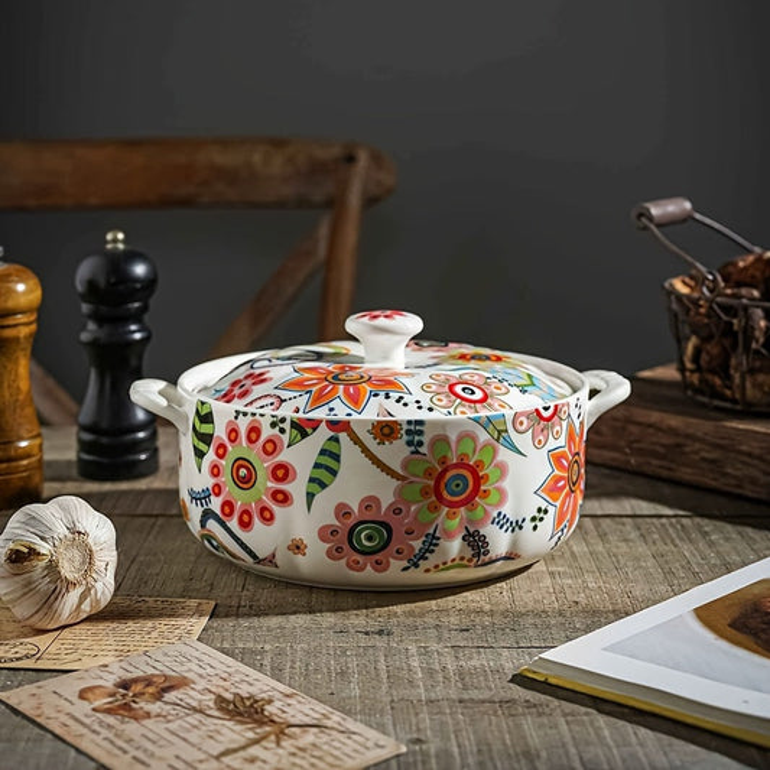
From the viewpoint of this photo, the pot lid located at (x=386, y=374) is 1.10 m away.
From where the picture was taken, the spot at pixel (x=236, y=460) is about 1.09 m away.
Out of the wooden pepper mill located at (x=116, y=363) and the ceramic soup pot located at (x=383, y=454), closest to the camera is the ceramic soup pot.
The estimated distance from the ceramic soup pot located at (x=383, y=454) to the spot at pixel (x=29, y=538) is 0.19 m.
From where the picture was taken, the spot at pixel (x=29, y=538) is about 1.05 m away.
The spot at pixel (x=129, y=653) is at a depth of 1.03 m.
